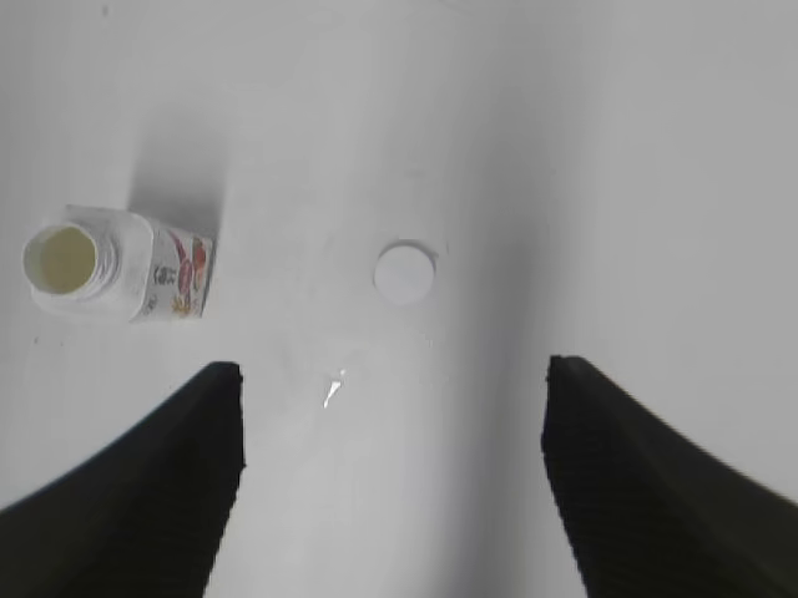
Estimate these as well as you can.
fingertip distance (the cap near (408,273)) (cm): 28.0
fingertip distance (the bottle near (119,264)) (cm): 22.4
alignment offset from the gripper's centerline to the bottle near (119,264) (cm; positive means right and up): (-13.0, -4.4)
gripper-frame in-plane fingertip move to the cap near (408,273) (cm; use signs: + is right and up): (1.3, -9.0)
